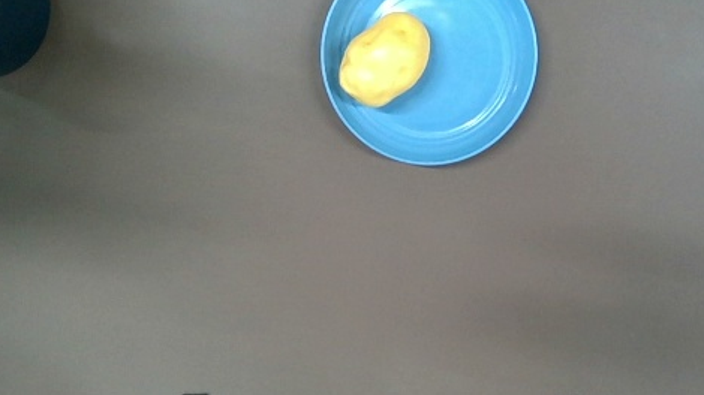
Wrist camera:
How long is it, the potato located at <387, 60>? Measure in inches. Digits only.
3.5
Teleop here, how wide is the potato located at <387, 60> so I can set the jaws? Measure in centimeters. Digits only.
6.3
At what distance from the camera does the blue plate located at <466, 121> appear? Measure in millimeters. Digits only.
556
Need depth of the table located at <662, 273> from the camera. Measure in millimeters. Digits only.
595
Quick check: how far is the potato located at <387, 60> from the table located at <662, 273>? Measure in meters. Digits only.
0.352
